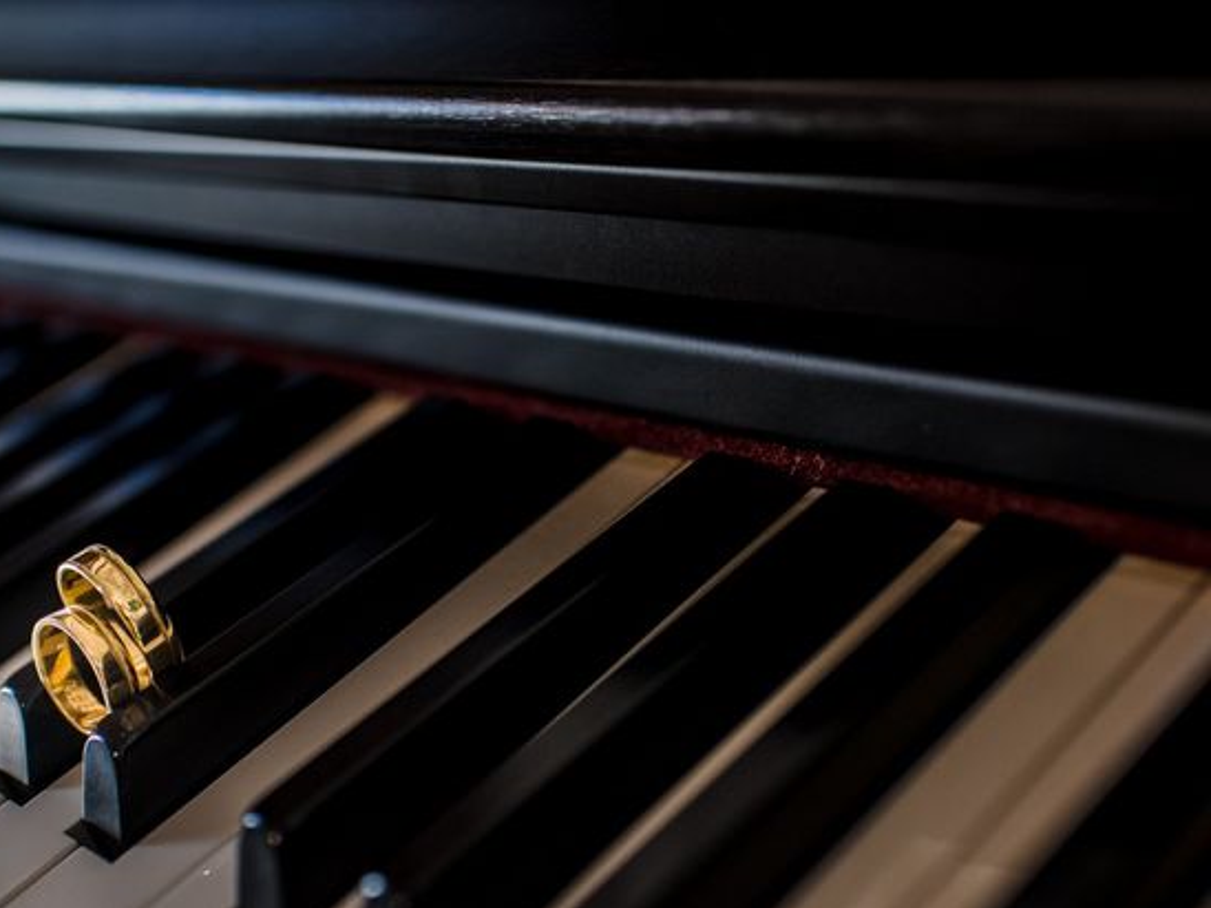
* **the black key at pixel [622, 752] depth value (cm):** 29.1
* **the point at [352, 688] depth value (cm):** 33.0
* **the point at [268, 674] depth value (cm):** 32.7
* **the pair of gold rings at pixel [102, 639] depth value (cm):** 32.3
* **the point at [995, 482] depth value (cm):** 31.7
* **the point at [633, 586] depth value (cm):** 32.2
